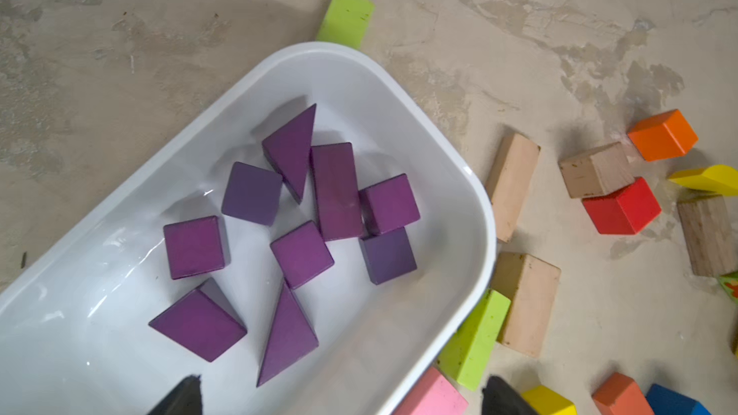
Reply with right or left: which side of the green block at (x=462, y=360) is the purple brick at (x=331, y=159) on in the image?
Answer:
Left.
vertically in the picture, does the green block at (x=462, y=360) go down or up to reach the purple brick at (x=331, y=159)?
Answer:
Up.
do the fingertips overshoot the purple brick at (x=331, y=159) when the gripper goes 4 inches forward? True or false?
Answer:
False.
